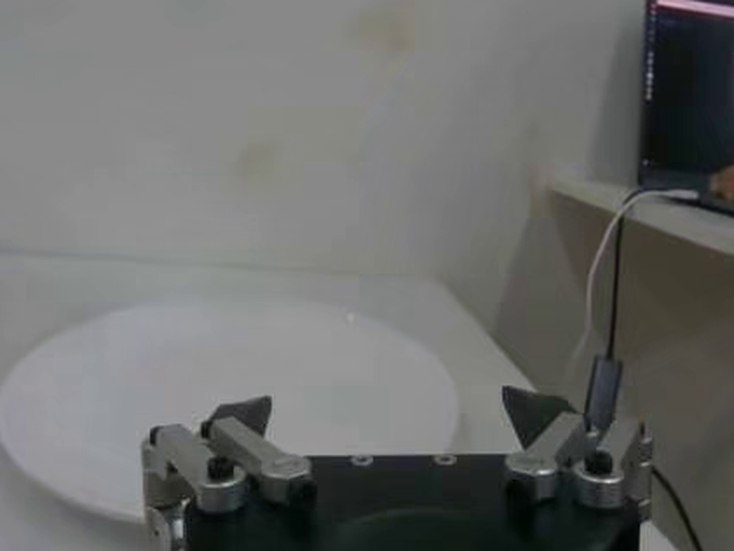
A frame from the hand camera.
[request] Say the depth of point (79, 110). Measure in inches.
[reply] 26.4 in
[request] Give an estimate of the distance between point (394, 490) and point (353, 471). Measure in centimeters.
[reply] 1.4 cm
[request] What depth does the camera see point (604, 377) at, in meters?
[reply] 0.553 m
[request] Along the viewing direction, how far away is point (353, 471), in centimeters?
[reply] 16.1 cm
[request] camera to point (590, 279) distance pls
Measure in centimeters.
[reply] 79.1 cm
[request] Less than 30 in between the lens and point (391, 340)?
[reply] yes
